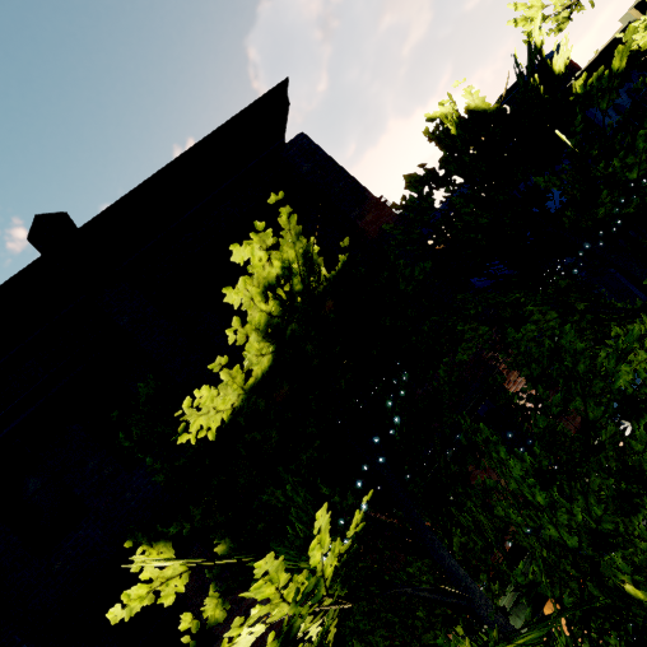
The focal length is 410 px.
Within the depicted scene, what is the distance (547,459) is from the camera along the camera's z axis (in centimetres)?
341

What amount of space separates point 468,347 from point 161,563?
16.7 feet

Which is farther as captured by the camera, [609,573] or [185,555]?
[185,555]

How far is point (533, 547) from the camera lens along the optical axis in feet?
11.4

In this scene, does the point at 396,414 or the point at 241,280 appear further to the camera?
the point at 396,414

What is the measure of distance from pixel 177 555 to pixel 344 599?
4997 millimetres

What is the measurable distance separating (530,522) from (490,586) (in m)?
2.14

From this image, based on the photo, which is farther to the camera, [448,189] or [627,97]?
[627,97]

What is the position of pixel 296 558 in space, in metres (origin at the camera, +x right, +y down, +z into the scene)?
(-0.23, 1.92, 3.22)

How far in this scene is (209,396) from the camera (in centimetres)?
340

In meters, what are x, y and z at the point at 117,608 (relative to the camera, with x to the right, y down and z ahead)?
(-1.87, 2.57, 3.47)

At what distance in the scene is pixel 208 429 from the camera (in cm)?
378

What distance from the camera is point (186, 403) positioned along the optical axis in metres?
3.24

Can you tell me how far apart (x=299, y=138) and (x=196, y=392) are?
307 inches

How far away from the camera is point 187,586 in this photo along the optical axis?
21.4ft

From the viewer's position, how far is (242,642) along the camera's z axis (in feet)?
7.15

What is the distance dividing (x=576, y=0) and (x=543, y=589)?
1711 cm

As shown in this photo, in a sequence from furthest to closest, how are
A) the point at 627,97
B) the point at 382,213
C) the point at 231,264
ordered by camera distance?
the point at 627,97 → the point at 382,213 → the point at 231,264

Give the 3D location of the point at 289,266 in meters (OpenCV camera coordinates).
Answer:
(-0.34, -0.54, 3.96)

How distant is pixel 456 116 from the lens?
6029 mm

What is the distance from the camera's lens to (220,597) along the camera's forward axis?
3.63 metres

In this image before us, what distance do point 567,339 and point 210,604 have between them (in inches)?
153

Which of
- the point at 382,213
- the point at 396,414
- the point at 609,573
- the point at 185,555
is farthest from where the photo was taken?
the point at 382,213
